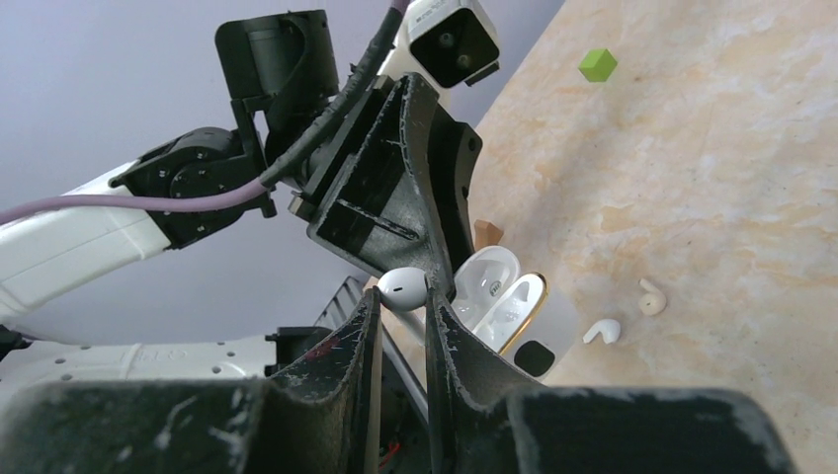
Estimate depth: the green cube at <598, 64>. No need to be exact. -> about 467 mm
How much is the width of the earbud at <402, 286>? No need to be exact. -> about 15 mm
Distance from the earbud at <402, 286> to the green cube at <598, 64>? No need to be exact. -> about 434 mm
